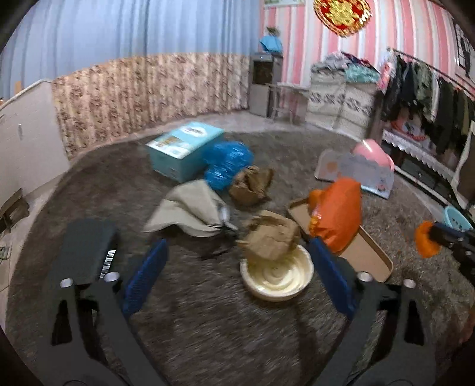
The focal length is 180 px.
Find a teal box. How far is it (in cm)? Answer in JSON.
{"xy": [185, 148], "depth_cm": 24.6}
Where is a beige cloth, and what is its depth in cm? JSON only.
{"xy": [190, 208], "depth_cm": 19.2}
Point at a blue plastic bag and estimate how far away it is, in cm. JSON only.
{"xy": [227, 165], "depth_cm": 24.4}
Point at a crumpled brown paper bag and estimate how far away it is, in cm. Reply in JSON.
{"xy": [272, 237], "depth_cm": 14.7}
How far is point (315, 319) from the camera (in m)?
0.114
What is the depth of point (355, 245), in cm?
17.5
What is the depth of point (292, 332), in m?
0.106
